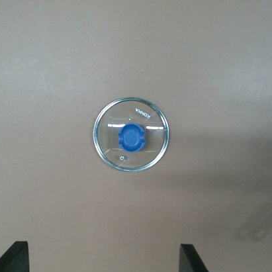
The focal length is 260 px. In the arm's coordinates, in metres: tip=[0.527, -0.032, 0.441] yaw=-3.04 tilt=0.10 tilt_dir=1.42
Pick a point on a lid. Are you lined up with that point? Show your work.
Lid: at (131, 134)
Going straight down, the gripper lands at: (120, 153)
Offset right in the image ≈ 0.025 m
Offset up in the image ≈ 0.048 m
Image right, in the arm's axes = (cos(yaw), sin(yaw)) = (cos(-3.04), sin(-3.04)) = (-0.995, -0.101)
Image up, in the arm's axes = (-sin(yaw), cos(yaw)) = (0.101, -0.995)
Move = offset right × image right + offset up × image up = 0.025 × (-0.995, -0.101) + 0.048 × (0.101, -0.995) = (-0.020, -0.050) m
New position = tip + move = (0.527, -0.032) + (-0.020, -0.050) = (0.507, -0.082) m
Distance to move = √((-0.020)² + (-0.050)²) = 0.054 m
Lined up (within 0.02 m)? 0.054 ≥ 0.02, so no
